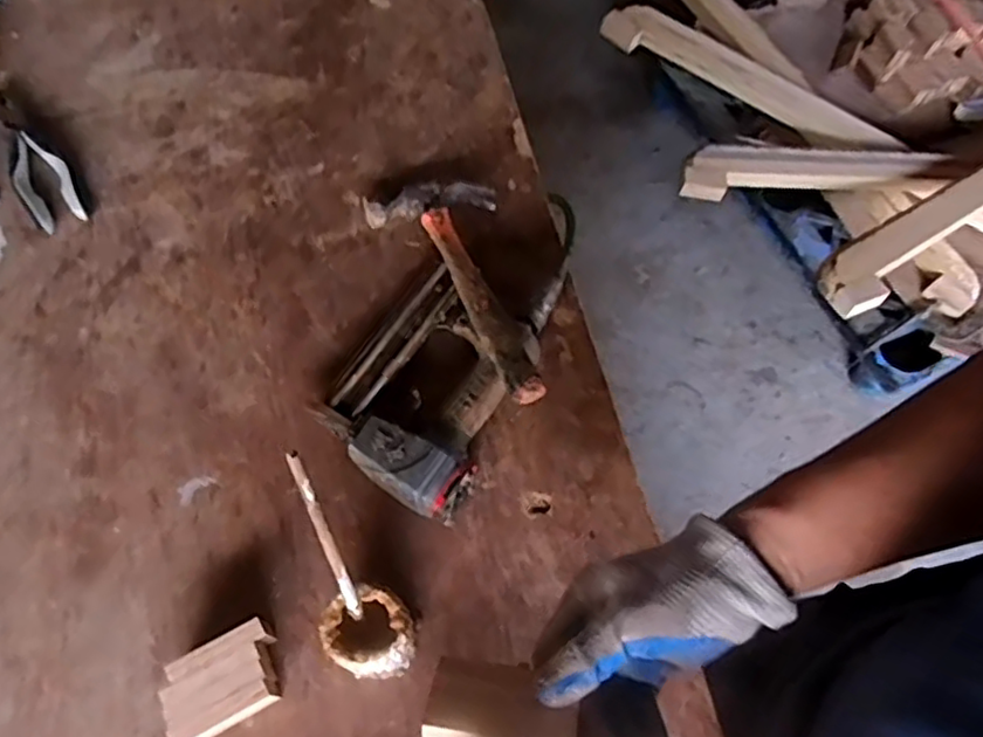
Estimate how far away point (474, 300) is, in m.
0.679
